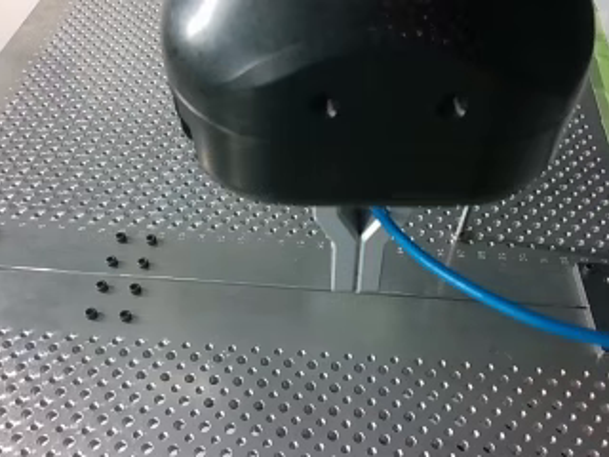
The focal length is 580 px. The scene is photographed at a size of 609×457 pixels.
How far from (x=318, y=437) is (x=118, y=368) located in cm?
17.5

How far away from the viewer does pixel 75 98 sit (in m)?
0.734

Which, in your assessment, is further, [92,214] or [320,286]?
[92,214]

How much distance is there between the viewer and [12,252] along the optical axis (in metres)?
0.565

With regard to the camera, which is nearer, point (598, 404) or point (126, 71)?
point (598, 404)

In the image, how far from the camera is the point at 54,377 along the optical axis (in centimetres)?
47.6

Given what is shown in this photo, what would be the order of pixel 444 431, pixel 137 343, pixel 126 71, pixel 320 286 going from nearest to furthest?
pixel 444 431 < pixel 137 343 < pixel 320 286 < pixel 126 71

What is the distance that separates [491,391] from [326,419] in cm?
14.1

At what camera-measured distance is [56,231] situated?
1.915ft

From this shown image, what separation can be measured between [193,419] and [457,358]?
22.5 cm

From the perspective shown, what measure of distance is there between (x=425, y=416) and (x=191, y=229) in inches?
11.40

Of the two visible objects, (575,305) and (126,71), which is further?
(126,71)

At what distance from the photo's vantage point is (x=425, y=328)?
0.510 meters

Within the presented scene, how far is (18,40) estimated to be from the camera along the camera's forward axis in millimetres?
820

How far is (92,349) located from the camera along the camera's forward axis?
493 millimetres

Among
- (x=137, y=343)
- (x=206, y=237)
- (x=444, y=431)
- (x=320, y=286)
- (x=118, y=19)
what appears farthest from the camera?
(x=118, y=19)

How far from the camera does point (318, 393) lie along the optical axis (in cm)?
46.7

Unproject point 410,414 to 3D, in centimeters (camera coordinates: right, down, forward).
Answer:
(8.4, 14.9, 45.7)

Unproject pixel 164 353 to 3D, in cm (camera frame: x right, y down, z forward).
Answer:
(-11.9, 10.6, 49.0)

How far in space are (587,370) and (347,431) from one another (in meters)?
0.213

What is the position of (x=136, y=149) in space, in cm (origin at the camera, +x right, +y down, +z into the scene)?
(-19.3, -9.0, 67.0)

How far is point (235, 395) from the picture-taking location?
46.5 centimetres

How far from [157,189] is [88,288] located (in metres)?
0.139
